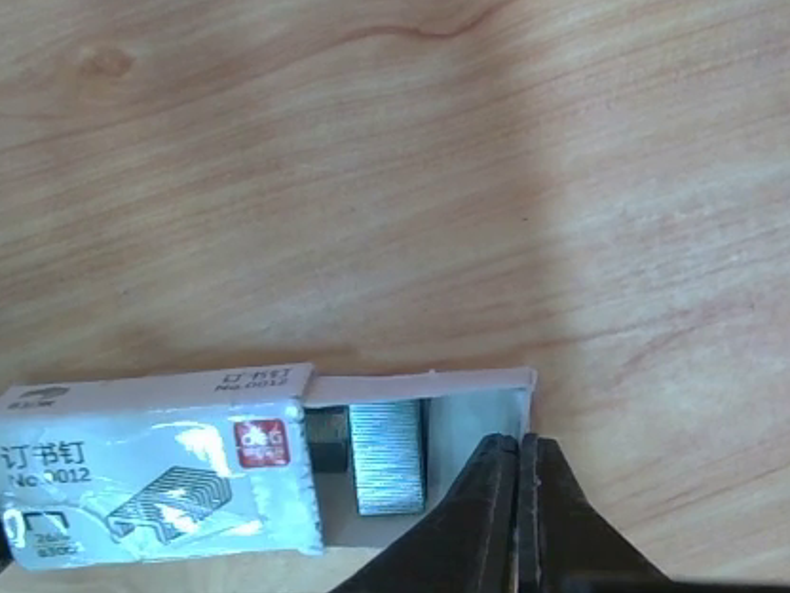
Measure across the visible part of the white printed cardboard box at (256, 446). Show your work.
Real span: about 3.2 cm
Opposite edges: (252, 368), (263, 550)
Span in pixels = sqrt((263 - 252)^2 + (550 - 368)^2) = 182 px
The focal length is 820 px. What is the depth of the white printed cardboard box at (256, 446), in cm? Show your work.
Depth = focal length * real span / span in pixels = 820 * 3.2 / 182 = 14.4 cm
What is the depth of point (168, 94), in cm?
14.2
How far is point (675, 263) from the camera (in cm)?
14.9
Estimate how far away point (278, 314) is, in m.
0.151
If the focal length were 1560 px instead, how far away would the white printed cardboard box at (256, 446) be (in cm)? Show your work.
Depth = focal length * real span / span in pixels = 1560 * 3.2 / 182 = 27.4 cm
